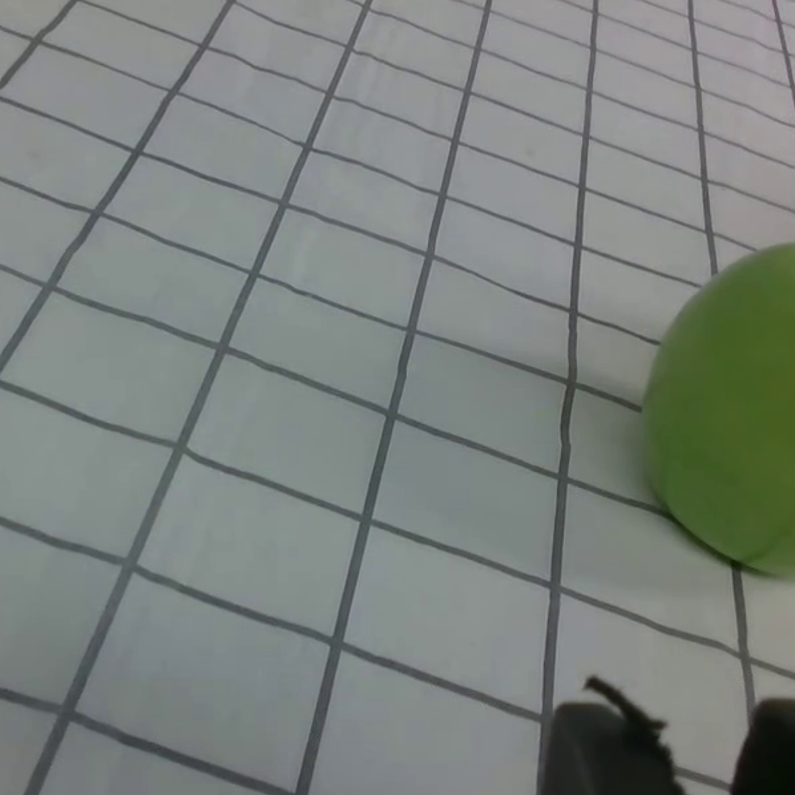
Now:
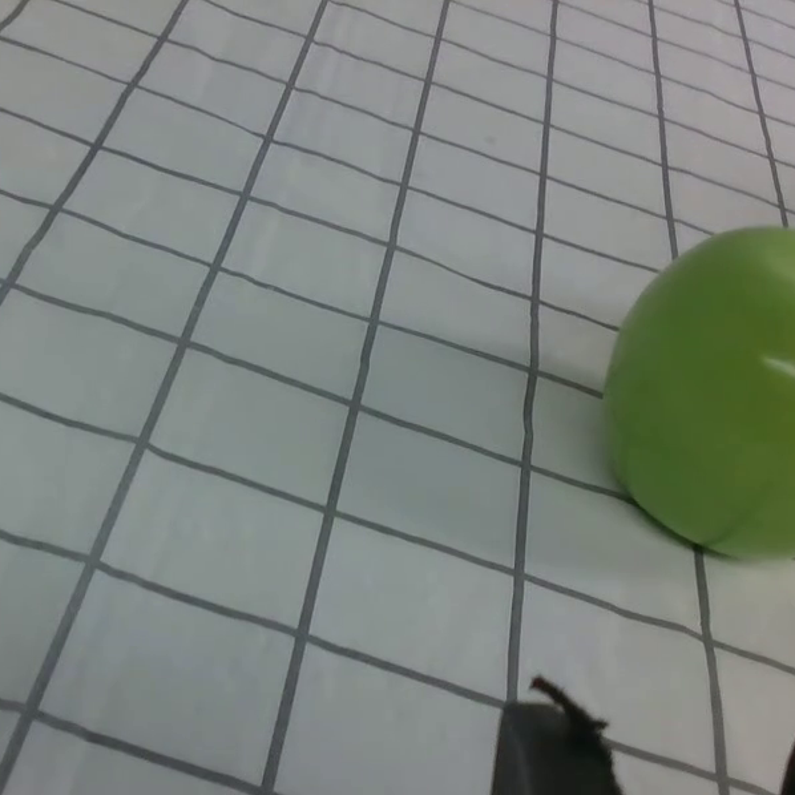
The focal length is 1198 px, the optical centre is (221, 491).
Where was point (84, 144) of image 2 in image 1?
[125, 149]
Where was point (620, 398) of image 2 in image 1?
[659, 412]
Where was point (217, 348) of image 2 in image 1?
[255, 355]
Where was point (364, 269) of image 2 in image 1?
[403, 278]
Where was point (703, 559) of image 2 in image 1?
[741, 575]
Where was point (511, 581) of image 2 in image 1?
[546, 594]
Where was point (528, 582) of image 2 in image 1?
[564, 595]
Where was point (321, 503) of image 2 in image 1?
[357, 511]
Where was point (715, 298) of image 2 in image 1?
[759, 313]
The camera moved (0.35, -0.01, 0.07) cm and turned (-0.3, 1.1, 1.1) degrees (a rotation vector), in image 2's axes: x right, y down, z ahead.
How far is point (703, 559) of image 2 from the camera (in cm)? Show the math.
Match in image 1: (741, 575)
Lens distortion: small
Corrected for the turn = (741, 575) rotated by (0.3, -1.1, -1.1) degrees = (715, 558)
Disparity in x = 715 - 703 = 12 px
Pixels from centre = 715 - 221 = 494 px
Depth = (focal length × move right - pixels from centre × move ahead) / disparity = (1198 × 0.35 - 494 × 0.07) / 12 = (419.3 - 34.58) / 12 = 384.72 / 12 = 32.1 cm
